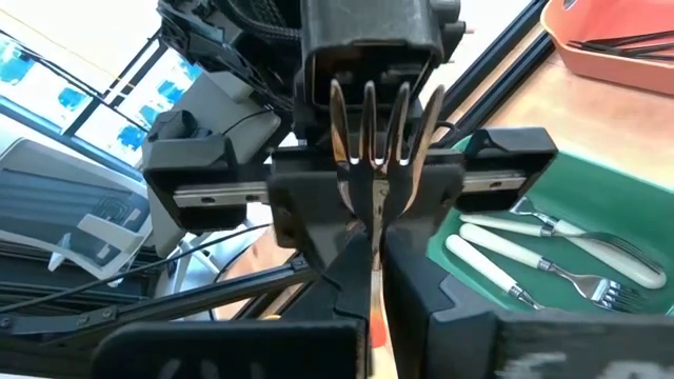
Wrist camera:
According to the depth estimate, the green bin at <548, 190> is 32.9 cm from the camera.
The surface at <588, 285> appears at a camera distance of 28.4 cm.
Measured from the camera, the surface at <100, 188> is 163.9 cm away.
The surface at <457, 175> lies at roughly 14.9 cm from the camera.
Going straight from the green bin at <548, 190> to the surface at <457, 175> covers 23.3 cm.
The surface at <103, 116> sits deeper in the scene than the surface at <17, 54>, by 38.9 cm.
